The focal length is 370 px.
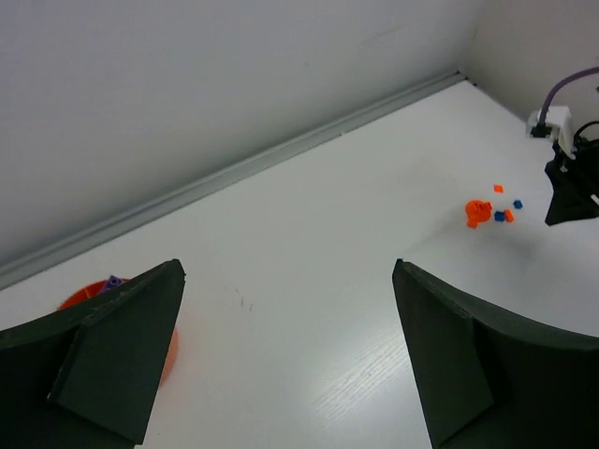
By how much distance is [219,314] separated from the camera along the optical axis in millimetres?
557

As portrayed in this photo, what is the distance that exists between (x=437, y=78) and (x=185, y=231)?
28.91 inches

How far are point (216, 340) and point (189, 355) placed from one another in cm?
4.2

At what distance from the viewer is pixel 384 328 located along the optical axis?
556 millimetres

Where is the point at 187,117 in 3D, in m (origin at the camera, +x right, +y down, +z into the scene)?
(-0.192, -0.179, 0.608)

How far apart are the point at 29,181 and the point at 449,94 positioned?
2.848ft

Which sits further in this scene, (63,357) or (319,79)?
(319,79)

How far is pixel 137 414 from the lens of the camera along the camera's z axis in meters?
0.11

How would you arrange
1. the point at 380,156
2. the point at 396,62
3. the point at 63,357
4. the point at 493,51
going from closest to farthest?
the point at 63,357, the point at 380,156, the point at 396,62, the point at 493,51

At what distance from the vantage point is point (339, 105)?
81.2cm

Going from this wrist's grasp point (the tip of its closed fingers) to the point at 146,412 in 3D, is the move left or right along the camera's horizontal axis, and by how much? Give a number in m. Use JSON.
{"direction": "left", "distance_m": 0.043}

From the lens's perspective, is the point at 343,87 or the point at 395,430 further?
the point at 343,87

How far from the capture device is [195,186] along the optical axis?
27.41 inches

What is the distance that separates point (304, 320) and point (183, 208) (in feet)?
0.99

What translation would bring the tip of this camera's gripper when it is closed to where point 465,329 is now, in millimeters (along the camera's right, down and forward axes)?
(45, 6, -63)

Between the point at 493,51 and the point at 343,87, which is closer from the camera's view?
the point at 343,87

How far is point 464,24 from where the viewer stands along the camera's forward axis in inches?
33.94

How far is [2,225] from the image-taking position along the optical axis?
552 mm

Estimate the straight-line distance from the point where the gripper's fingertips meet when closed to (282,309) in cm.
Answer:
43.2

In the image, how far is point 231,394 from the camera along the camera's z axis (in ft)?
1.63

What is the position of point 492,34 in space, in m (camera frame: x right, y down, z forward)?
(0.456, -0.458, 0.873)

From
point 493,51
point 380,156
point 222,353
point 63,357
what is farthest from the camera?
point 493,51

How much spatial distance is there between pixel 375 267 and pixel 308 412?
0.811 ft

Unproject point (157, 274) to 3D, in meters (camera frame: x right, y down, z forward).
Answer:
(-0.051, 0.017, 0.127)

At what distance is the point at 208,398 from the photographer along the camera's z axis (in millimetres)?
492

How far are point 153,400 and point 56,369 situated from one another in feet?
0.19

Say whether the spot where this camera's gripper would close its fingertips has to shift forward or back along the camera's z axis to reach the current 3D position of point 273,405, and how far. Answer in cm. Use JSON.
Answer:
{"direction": "forward", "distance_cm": 34.2}
